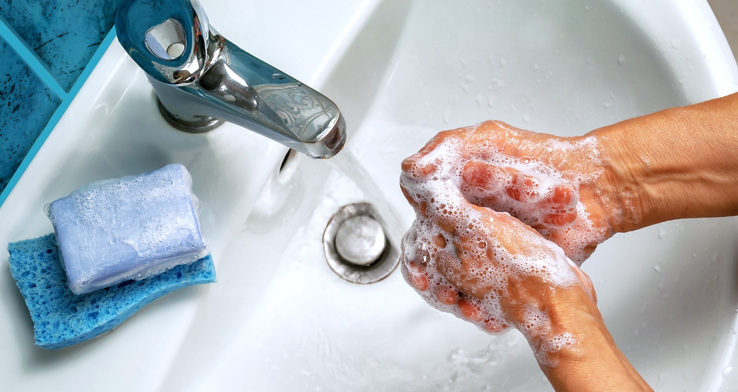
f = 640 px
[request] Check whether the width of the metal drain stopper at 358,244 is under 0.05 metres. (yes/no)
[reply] no
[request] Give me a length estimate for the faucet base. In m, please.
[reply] 0.041
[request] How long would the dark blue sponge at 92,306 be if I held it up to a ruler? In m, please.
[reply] 0.109
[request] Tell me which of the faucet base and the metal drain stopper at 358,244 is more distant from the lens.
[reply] metal drain stopper
